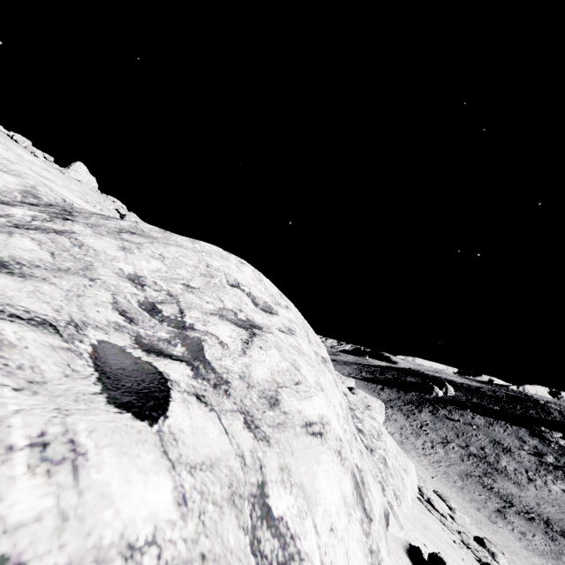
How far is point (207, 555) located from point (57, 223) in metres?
4.53

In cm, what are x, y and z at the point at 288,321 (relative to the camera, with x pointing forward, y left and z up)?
(625, -13, -87)

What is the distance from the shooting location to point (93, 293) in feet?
10.4

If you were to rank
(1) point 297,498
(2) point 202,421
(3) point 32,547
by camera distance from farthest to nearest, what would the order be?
(1) point 297,498 → (2) point 202,421 → (3) point 32,547

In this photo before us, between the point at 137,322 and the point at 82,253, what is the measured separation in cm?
138

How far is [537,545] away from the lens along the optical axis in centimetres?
2000

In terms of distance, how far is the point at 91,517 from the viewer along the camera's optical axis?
1.37 meters

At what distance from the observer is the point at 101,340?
2.61m

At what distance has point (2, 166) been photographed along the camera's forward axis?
24.5 ft

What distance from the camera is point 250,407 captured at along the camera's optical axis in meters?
3.33

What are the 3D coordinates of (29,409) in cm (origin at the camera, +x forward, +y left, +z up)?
(153, 137, -69)

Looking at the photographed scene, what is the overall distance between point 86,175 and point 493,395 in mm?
78783

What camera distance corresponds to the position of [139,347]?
2.96m

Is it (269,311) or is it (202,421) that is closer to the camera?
(202,421)

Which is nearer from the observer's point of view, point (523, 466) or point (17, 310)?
point (17, 310)

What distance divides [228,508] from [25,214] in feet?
15.0

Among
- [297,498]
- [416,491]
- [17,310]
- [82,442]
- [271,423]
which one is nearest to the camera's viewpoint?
[82,442]

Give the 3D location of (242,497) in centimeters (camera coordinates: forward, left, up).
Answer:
(232, 33, -177)

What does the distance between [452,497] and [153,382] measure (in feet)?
96.6

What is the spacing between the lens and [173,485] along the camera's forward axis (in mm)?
1865

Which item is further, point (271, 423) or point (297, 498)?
point (271, 423)

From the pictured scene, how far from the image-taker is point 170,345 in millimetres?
3350

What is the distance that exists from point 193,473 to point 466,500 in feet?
107
